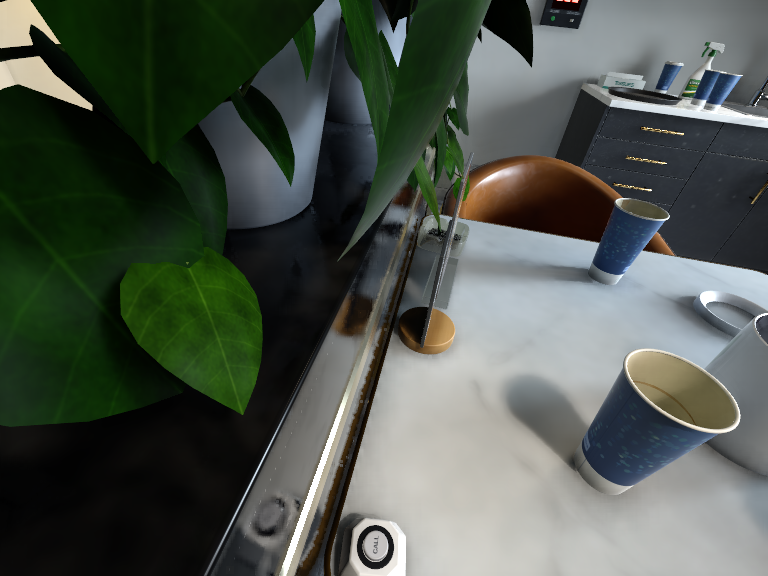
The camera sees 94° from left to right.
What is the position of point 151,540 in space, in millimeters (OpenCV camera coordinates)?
(-66, 72, 102)

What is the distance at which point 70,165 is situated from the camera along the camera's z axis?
7.5cm

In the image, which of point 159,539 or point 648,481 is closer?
point 159,539

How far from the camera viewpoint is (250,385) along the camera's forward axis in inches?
4.07

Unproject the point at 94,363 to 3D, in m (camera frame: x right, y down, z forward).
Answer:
(-0.062, 0.016, 0.077)

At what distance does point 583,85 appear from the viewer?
222.1cm

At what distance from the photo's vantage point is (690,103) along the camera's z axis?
1906 millimetres

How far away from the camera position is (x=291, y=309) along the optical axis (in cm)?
18.3

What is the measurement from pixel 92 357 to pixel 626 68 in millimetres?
2899

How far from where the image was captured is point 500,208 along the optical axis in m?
1.35

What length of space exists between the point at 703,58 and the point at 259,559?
3.04 m

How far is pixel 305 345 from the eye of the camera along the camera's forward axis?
0.541 feet

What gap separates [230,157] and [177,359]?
0.501 ft

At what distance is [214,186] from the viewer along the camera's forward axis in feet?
0.49

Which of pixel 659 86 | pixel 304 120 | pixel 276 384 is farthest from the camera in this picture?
pixel 659 86

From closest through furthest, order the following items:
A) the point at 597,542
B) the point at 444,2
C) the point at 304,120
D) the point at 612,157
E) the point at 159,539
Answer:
the point at 444,2 < the point at 159,539 < the point at 304,120 < the point at 597,542 < the point at 612,157

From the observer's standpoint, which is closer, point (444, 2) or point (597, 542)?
point (444, 2)

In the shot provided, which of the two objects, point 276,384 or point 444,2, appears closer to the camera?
point 444,2

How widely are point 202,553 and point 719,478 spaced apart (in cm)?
56.9

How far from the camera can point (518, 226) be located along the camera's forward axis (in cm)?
139.6

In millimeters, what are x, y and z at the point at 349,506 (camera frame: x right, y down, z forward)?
(-35, 220, 361)

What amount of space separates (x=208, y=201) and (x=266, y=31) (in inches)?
3.92
